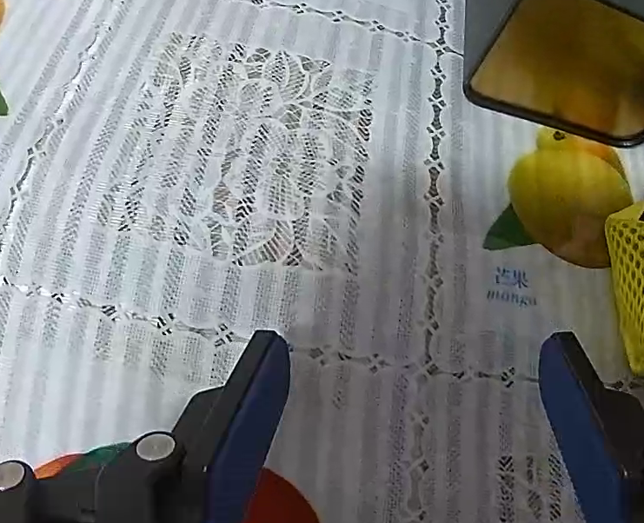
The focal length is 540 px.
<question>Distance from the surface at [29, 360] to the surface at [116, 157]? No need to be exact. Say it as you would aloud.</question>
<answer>six centimetres</answer>
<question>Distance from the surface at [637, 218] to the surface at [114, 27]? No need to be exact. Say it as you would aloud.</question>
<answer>nineteen centimetres</answer>
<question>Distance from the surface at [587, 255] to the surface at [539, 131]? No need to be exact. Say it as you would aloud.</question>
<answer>five centimetres</answer>
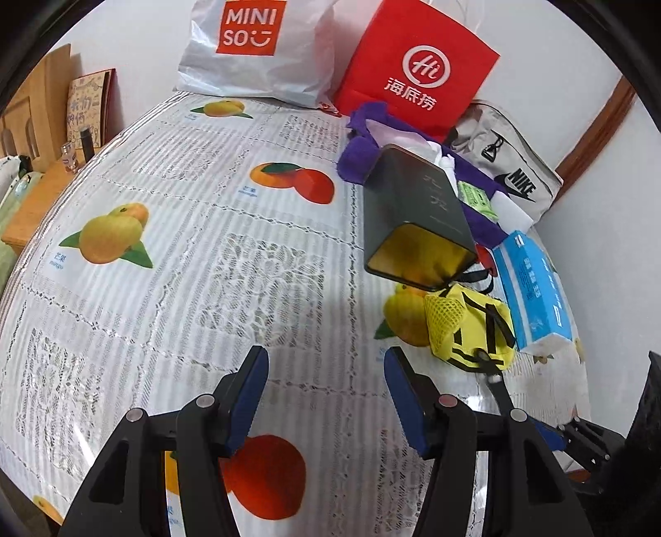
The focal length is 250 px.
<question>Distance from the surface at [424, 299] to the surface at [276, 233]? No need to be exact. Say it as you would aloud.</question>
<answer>thirteen centimetres</answer>
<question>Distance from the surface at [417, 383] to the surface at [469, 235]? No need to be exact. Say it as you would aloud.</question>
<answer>fourteen centimetres</answer>
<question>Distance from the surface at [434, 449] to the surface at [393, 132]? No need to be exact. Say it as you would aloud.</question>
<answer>thirty-six centimetres</answer>
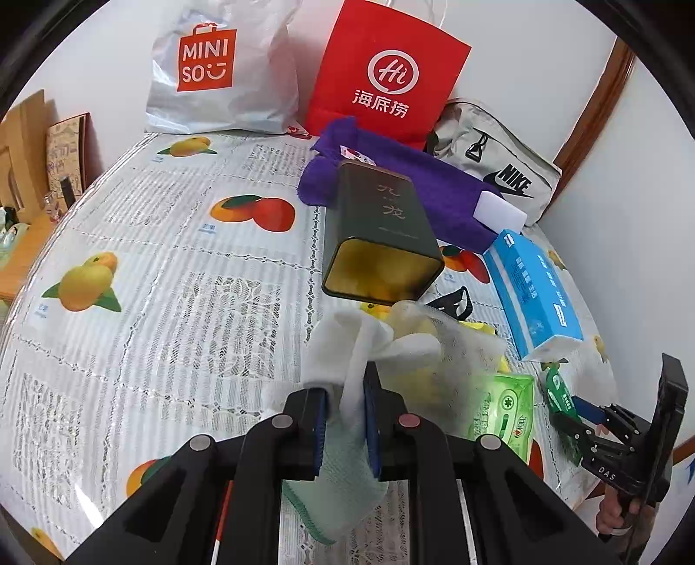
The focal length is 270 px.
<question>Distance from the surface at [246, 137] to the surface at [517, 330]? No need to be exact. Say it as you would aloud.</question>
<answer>forty-four centimetres</answer>
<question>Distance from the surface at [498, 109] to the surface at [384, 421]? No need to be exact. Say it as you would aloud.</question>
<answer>seventy-two centimetres</answer>
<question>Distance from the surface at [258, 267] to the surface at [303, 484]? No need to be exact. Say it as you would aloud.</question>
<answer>sixteen centimetres</answer>
